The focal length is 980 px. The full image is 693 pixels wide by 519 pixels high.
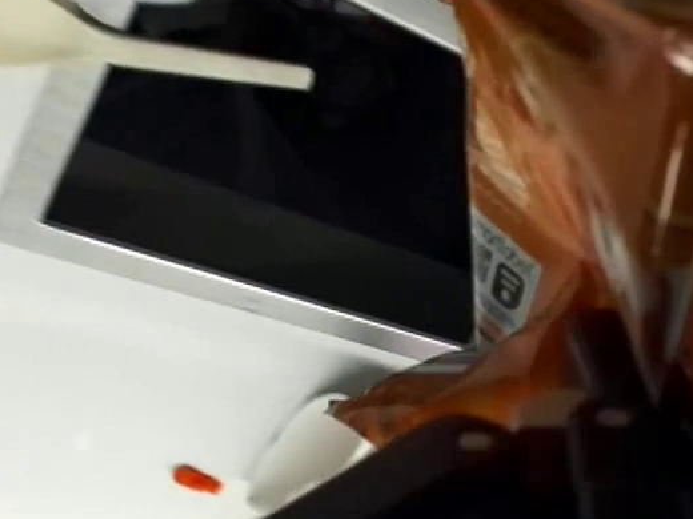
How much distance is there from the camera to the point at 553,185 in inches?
5.67

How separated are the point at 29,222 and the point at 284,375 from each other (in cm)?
15.9

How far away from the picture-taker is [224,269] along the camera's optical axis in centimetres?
48.2

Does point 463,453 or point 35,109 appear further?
point 35,109

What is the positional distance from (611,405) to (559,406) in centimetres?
1.7

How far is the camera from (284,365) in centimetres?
53.0

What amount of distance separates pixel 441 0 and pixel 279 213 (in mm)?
128

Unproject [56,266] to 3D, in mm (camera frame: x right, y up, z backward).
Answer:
(-132, -4, -464)

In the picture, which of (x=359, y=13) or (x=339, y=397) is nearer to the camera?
(x=359, y=13)

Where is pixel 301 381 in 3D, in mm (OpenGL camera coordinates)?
(-24, -67, -540)

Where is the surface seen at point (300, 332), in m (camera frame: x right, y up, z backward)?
(-0.023, -0.038, -0.515)

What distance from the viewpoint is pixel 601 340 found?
0.150 metres

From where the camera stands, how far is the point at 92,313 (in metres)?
0.486

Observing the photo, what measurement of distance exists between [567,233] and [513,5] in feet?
0.115

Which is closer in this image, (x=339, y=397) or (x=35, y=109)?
(x=35, y=109)

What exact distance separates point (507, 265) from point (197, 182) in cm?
30.4

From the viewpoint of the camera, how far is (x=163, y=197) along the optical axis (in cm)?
45.1

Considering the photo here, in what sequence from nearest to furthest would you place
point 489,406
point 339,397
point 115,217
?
1. point 489,406
2. point 115,217
3. point 339,397

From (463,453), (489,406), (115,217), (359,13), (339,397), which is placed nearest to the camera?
(463,453)

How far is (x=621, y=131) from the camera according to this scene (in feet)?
0.419

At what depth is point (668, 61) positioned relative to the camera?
12.1 centimetres

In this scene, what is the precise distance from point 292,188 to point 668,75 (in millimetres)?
345

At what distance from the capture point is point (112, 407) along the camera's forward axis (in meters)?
0.531
